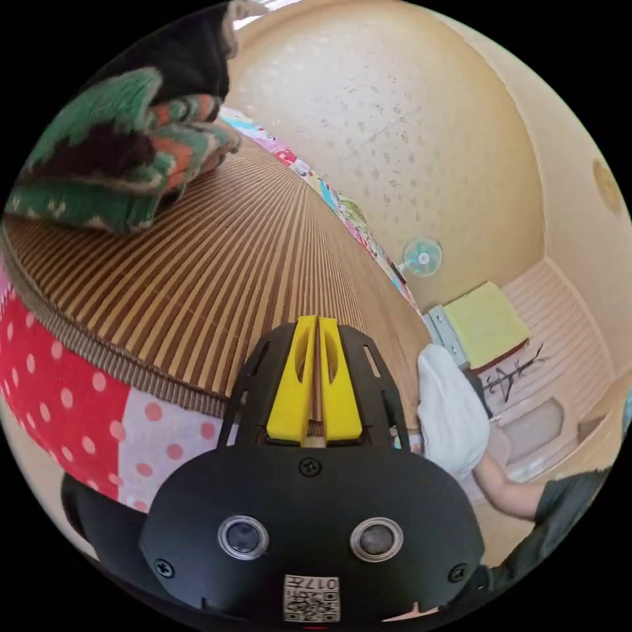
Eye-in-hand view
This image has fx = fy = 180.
depth to the surface at [245, 178]: 328 millimetres
camera range gap the striped bamboo mat at [230, 263] over the surface at [184, 441]: 101 millimetres
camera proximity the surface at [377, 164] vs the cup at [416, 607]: not in this picture
